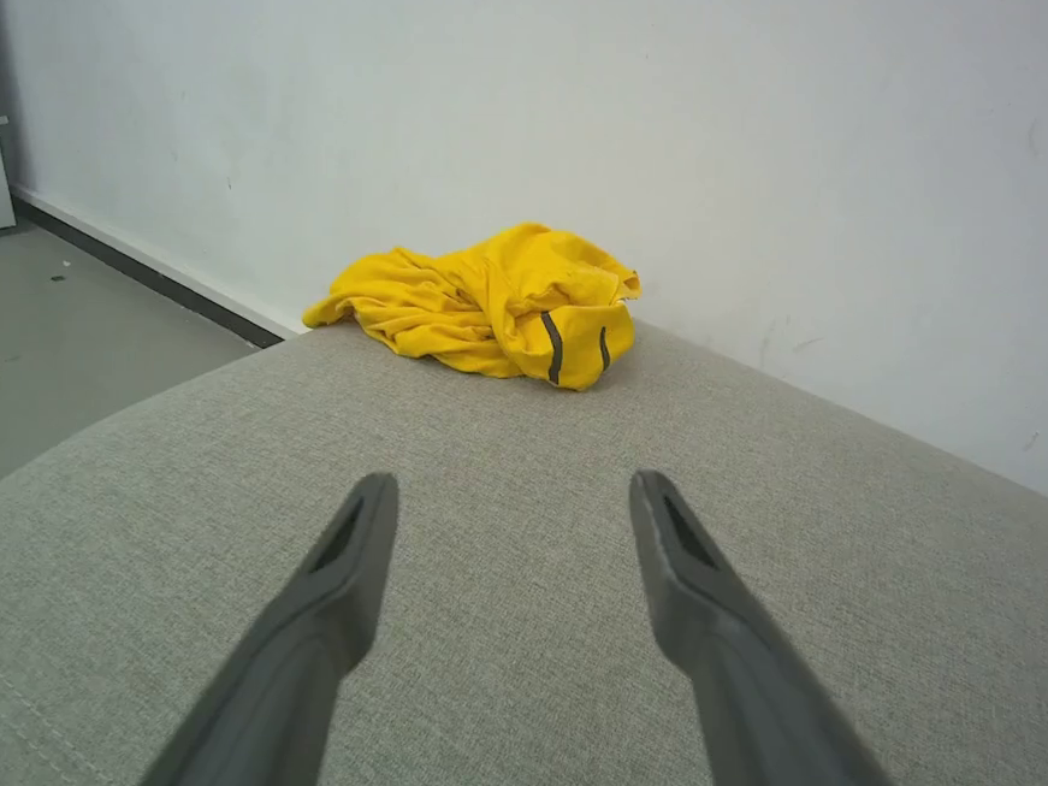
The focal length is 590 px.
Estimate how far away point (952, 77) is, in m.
0.47
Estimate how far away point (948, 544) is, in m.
0.32
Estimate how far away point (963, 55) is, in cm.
46.1
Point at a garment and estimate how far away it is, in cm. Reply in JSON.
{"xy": [504, 308], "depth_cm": 36.2}
